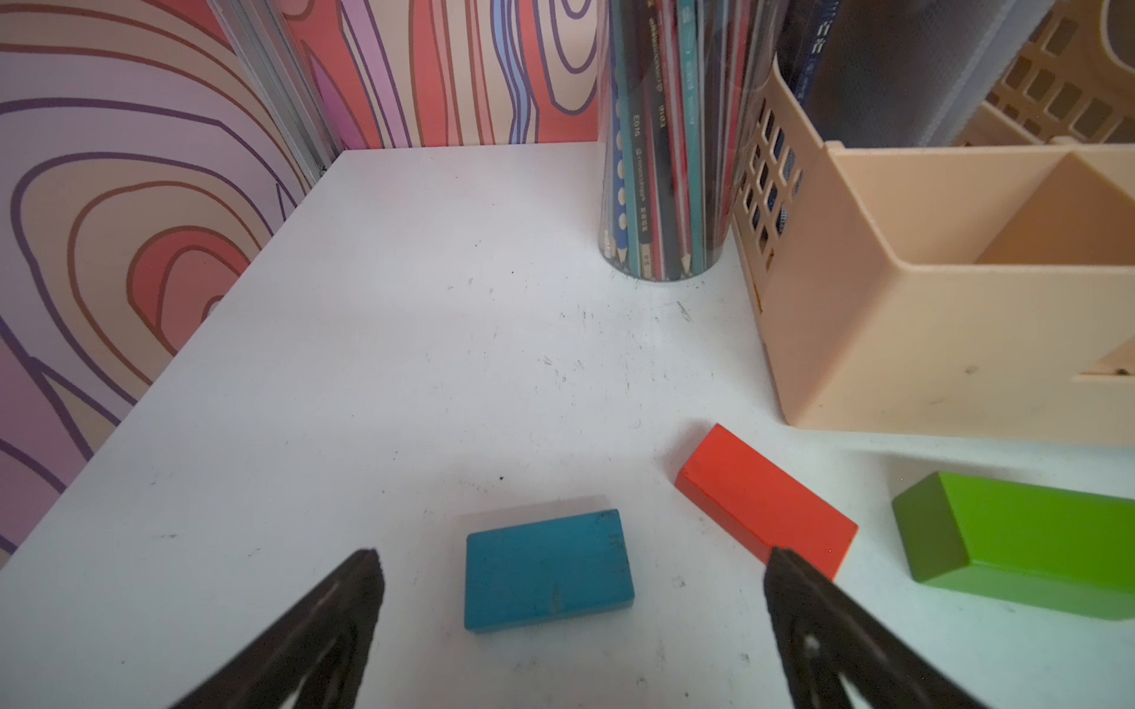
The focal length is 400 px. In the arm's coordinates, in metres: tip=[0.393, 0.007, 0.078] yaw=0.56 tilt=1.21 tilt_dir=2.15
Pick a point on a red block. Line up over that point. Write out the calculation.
Red block: at (742, 491)
Spot straight below the gripper: (577, 624)
Gap right in the image ≈ 0.066 m
Gap up in the image ≈ 0.039 m
Image right, in the arm's axes = (cos(yaw), sin(yaw)) = (cos(0.56), sin(0.56)) = (0.847, 0.531)
Image up, in the arm's axes = (-sin(yaw), cos(yaw)) = (-0.531, 0.847)
Move = gap right × image right + gap up × image up = 0.066 × (0.847, 0.531) + 0.039 × (-0.531, 0.847) = (0.035, 0.068) m
Target = tip + move = (0.393, 0.007) + (0.035, 0.068) = (0.428, 0.075) m
Distance to move = √(0.035² + 0.068²) = 0.076 m
Lined up to begin with (within 0.02 m)? 0.076 ≥ 0.02, so no
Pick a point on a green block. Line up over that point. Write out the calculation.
Green block: at (1034, 545)
Spot straight below the gripper: (577, 624)
Gap right in the image ≈ 0.146 m
Gap up in the image ≈ 0.014 m
Image right, in the arm's axes = (cos(yaw), sin(yaw)) = (cos(0.56), sin(0.56)) = (0.847, 0.531)
Image up, in the arm's axes = (-sin(yaw), cos(yaw)) = (-0.531, 0.847)
Move = gap right × image right + gap up × image up = 0.146 × (0.847, 0.531) + 0.014 × (-0.531, 0.847) = (0.116, 0.089) m
Target = tip + move = (0.393, 0.007) + (0.116, 0.089) = (0.509, 0.096) m
Distance to move = √(0.116² + 0.089²) = 0.146 m
Lined up to begin with (within 0.02 m)? 0.146 ≥ 0.02, so no
